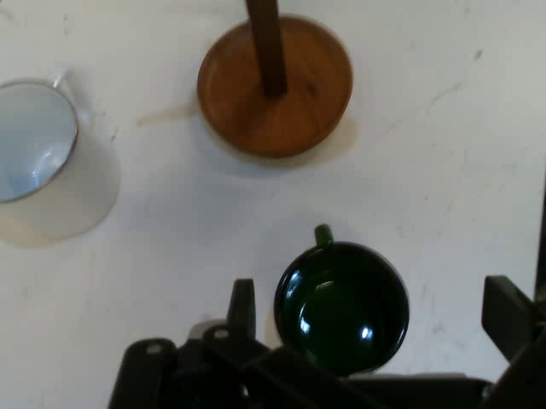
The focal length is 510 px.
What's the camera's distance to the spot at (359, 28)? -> Around 52.1 cm.
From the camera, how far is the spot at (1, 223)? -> Around 48.2 cm.
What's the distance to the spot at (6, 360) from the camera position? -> Around 44.8 cm.
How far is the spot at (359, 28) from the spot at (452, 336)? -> Around 30.7 cm.
